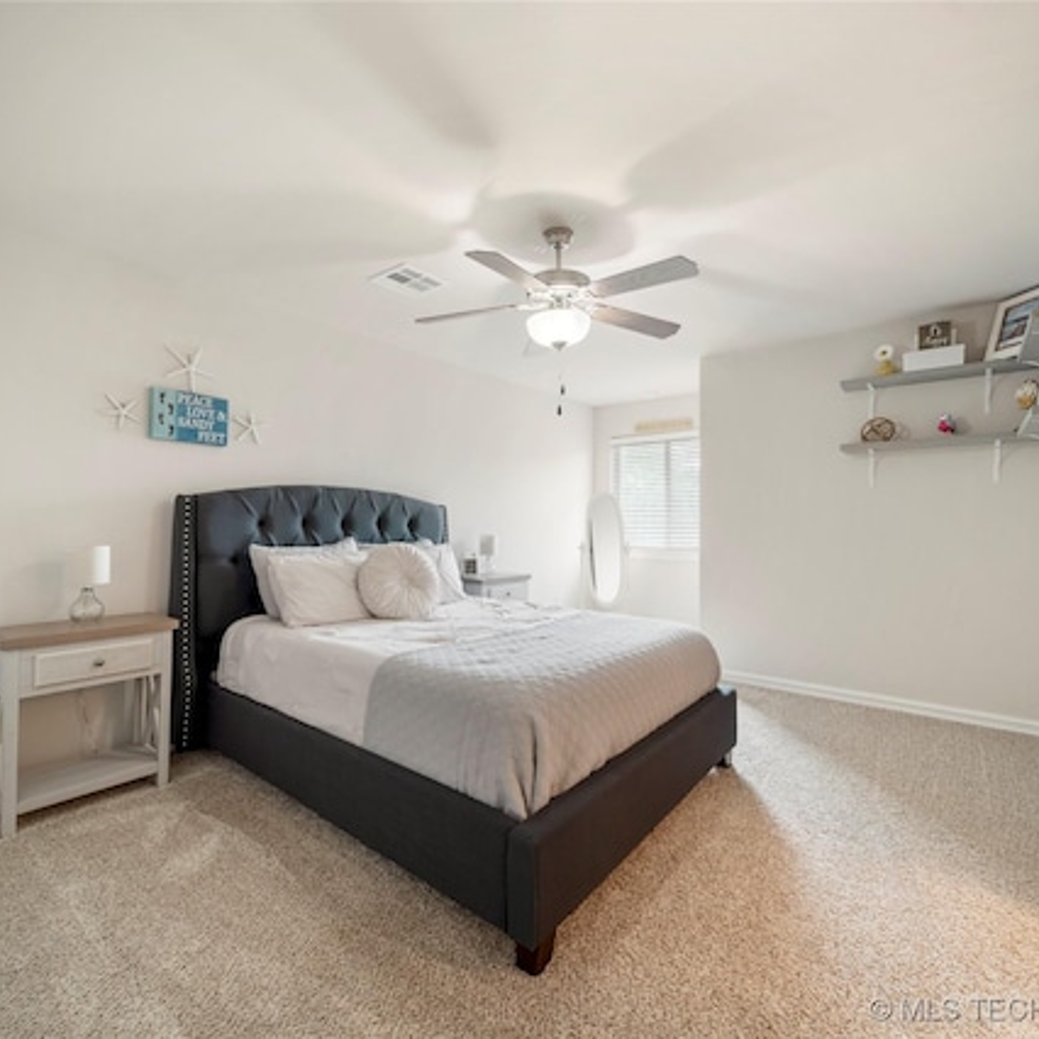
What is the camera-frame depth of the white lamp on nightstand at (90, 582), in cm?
254.5
